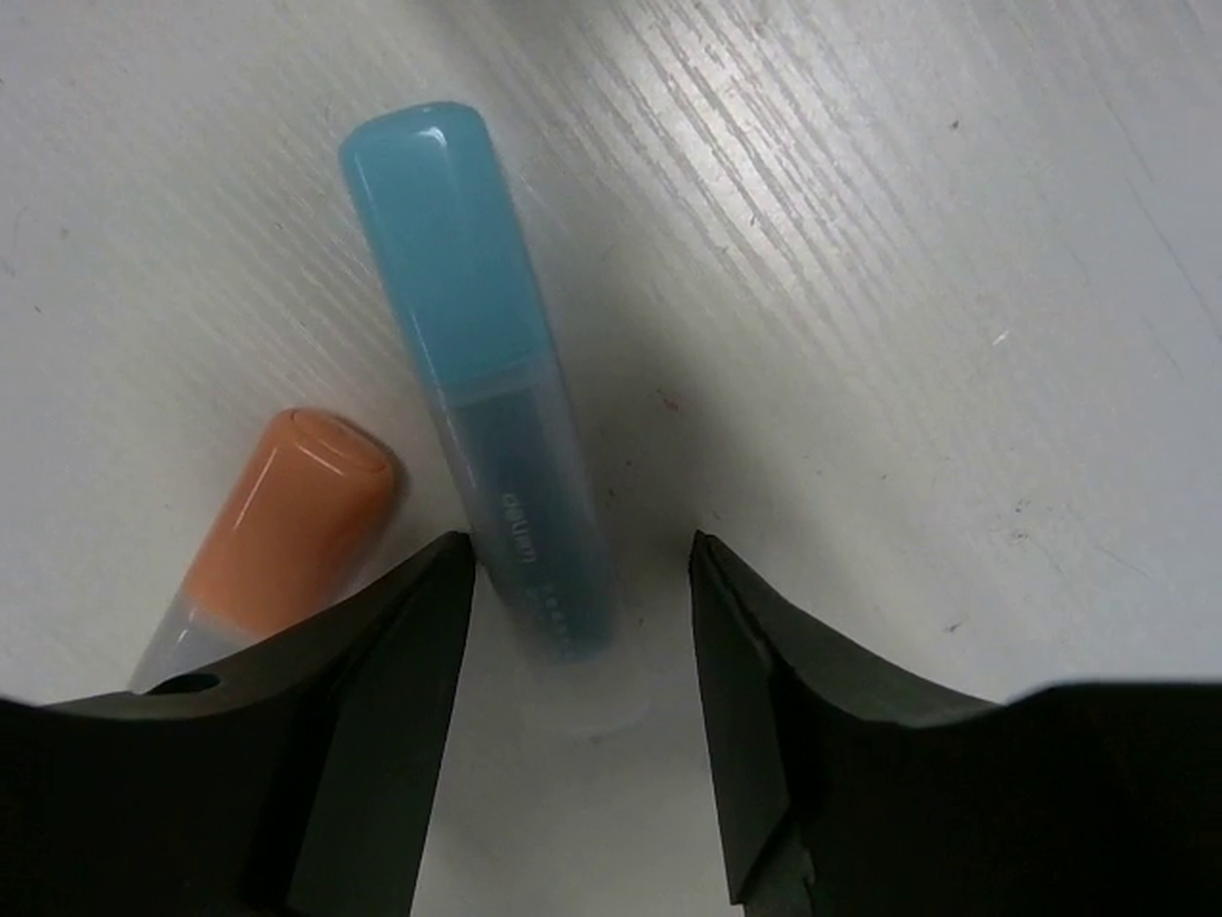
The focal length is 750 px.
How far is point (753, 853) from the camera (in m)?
0.09
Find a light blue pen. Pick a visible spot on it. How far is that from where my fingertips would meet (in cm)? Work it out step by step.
Where the fingertips would meet: pixel (579, 553), depth ≈ 14.9 cm
Light blue pen: pixel (422, 170), depth ≈ 11.4 cm
Ahead = object depth - fingertip depth = 11.4 - 14.9 = -3.5 cm
Right of the fingertips ≈ -2.2 cm
Down from the fingertips ≈ -6.2 cm
Total distance = √(ahead² + right² + down²) = √((-3.5)² + (-2.2)² + (-6.2)²) = 7.5 cm
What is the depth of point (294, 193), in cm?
12.9
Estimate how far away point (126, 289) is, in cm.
13.4
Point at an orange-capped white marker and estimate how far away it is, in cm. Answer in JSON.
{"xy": [312, 497], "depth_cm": 13.3}
